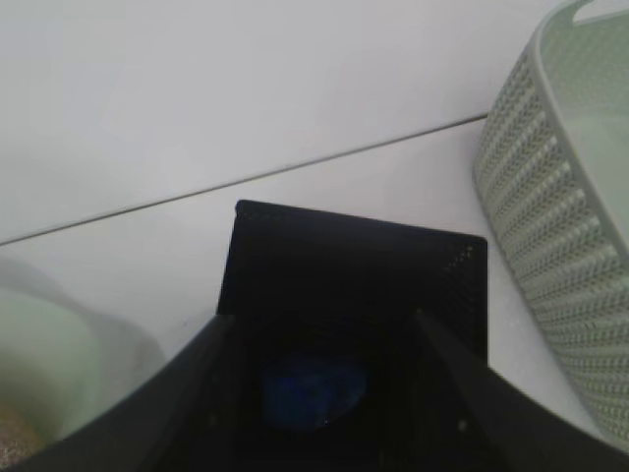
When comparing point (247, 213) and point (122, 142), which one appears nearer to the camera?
point (247, 213)

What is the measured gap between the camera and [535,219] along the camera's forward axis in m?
0.202

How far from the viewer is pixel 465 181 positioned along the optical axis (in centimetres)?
26.6

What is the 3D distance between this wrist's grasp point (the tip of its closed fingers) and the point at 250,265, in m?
0.031

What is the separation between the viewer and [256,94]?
268 mm

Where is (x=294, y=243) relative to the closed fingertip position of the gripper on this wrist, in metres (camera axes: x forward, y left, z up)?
(0.016, 0.008, 0.025)

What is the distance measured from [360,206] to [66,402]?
0.510 feet

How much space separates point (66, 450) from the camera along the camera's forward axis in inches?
2.59

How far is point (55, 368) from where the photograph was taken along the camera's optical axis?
179mm

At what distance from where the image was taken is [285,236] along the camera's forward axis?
0.134m

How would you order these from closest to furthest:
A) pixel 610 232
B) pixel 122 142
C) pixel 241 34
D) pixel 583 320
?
pixel 610 232, pixel 583 320, pixel 122 142, pixel 241 34

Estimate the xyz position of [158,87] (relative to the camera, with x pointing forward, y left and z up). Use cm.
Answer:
(26.2, 8.4, 7.2)

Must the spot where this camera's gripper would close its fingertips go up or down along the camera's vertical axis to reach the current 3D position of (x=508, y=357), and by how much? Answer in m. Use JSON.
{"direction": "down", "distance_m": 0.034}

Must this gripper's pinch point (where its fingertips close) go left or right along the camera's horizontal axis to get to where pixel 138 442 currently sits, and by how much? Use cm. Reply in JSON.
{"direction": "left", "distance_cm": 2.7}

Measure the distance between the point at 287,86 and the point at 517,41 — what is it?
150mm

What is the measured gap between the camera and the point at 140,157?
0.247 metres

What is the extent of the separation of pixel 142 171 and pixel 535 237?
187 mm

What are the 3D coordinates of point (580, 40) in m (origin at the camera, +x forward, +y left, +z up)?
(0.226, -0.123, 0.083)

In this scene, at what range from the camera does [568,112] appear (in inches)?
11.08

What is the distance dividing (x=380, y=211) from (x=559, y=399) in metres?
0.123

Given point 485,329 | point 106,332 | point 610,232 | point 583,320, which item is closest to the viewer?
point 485,329

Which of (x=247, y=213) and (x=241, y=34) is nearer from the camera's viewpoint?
(x=247, y=213)

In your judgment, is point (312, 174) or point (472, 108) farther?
point (472, 108)

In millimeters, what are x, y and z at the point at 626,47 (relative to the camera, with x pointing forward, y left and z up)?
(246, -157, 87)

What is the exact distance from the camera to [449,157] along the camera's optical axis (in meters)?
0.270

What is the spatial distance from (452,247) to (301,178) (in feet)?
0.429
